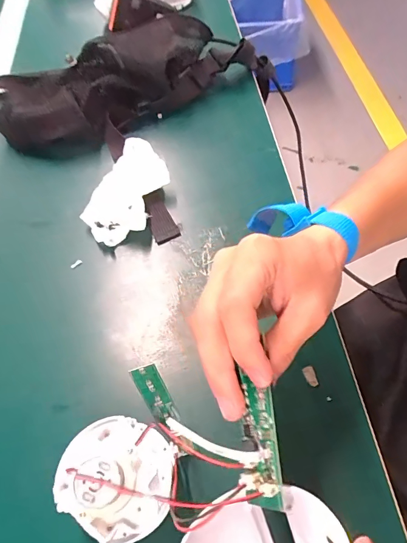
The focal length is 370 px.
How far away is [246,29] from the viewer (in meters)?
1.45

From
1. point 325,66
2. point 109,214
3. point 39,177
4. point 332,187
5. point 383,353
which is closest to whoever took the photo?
point 383,353

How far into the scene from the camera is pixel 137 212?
0.37 m

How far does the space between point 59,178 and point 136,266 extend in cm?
15.7

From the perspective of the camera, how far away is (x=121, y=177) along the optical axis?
38.5cm

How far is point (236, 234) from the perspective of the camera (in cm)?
36.8

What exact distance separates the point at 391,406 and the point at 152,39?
462 mm

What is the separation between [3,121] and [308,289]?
1.311 feet

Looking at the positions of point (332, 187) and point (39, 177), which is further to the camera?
point (332, 187)

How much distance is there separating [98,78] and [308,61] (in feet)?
4.88

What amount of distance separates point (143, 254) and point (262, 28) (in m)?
1.50

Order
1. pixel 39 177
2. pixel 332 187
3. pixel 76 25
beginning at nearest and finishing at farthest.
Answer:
pixel 39 177
pixel 76 25
pixel 332 187

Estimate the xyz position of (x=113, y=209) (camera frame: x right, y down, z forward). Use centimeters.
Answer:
(-9.1, -6.3, 37.6)

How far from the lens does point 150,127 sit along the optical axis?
1.475 feet

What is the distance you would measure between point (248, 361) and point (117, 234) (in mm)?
231

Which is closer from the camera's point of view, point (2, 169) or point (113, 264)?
point (113, 264)

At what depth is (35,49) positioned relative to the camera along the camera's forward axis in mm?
665

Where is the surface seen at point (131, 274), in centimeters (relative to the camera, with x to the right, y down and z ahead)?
(-6.7, 0.3, 34.7)

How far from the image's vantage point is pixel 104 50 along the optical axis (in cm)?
42.0

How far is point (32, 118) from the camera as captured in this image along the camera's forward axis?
0.42 m

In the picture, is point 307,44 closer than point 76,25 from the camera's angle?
No

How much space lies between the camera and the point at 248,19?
4.736 feet

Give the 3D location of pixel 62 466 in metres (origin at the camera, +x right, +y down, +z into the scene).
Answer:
(-0.085, 0.117, 0.222)
